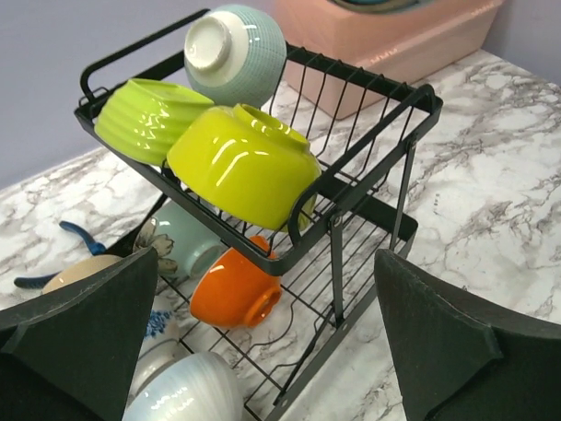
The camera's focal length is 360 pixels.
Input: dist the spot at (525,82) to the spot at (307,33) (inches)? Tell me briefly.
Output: The distance is about 17.3 inches.
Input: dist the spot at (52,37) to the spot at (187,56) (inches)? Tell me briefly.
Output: The distance is about 15.0 inches.
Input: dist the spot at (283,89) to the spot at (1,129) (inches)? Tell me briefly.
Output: The distance is about 20.5 inches.
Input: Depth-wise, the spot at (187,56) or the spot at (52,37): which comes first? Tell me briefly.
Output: I'd say the spot at (187,56).
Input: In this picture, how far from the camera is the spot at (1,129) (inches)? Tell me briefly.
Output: The depth is 24.3 inches.
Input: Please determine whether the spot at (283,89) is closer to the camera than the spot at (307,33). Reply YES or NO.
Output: NO
